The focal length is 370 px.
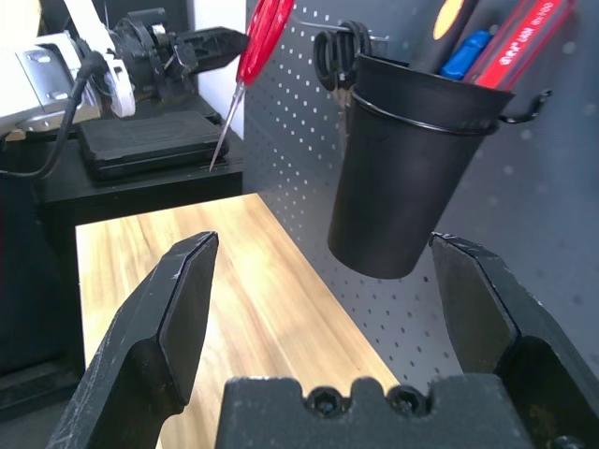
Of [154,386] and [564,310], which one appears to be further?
[564,310]

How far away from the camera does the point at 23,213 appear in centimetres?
67.8

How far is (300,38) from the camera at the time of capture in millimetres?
424

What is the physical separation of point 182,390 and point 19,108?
24.0 cm

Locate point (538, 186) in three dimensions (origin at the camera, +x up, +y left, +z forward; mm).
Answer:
(21, -145, 218)

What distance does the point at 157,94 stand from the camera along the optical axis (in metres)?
0.286

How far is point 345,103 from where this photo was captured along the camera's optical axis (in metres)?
0.326

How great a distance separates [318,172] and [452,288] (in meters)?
0.348

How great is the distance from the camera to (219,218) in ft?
1.921

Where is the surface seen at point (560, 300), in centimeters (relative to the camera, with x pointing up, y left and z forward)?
(-4.7, -15.9, 21.9)

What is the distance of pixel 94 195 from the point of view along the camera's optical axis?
0.780 metres

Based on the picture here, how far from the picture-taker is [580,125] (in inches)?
7.62

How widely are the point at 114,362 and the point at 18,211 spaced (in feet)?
2.523

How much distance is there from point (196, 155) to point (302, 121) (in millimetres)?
520

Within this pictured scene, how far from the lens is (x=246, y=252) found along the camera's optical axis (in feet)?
1.728

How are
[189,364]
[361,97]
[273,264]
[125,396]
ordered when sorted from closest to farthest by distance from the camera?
[125,396] < [189,364] < [361,97] < [273,264]

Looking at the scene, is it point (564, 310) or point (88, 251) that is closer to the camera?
point (564, 310)

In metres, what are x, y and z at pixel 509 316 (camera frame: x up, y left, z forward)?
(-0.021, -0.047, 0.081)

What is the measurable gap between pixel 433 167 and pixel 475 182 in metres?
0.092

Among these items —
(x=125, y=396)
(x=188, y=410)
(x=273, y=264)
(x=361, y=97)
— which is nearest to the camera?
(x=125, y=396)

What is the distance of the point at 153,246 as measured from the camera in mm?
515

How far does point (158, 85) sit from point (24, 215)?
574mm

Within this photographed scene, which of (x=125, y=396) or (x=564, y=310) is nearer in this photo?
(x=125, y=396)
